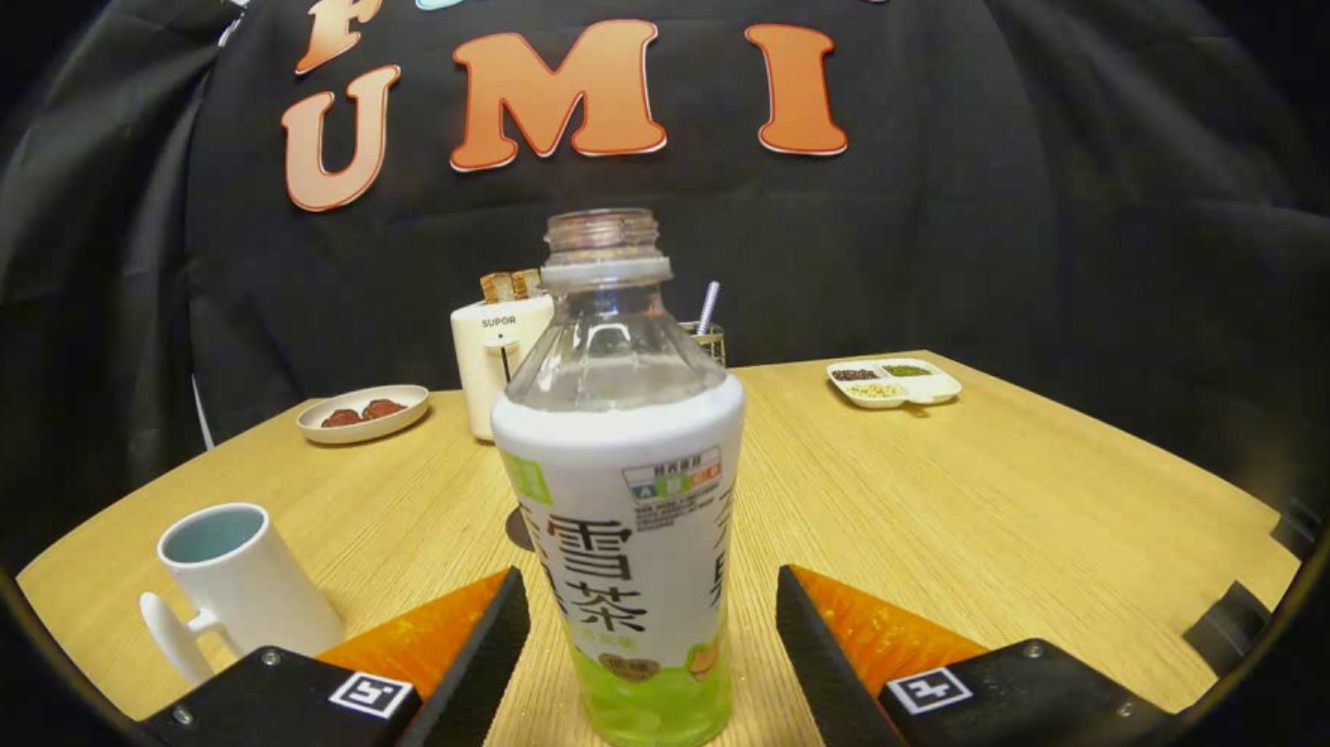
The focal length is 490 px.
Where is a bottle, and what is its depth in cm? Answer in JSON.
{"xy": [617, 407], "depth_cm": 10.5}
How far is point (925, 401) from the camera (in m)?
0.467
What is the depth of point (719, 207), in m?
0.712
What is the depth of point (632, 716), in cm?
13.5
